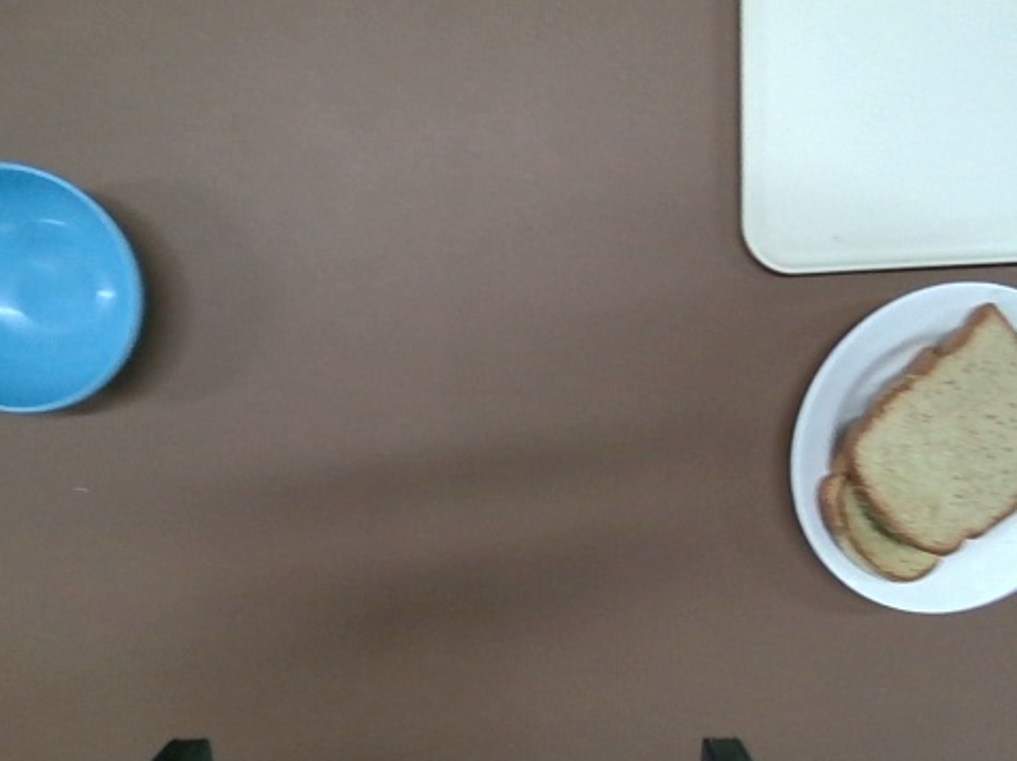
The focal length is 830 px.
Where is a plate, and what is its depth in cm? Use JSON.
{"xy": [996, 563], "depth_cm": 56.3}
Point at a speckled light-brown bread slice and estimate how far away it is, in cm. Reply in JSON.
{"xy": [966, 435], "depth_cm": 51.2}
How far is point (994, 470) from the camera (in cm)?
51.2
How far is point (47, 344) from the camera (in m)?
0.493
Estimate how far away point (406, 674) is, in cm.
56.3
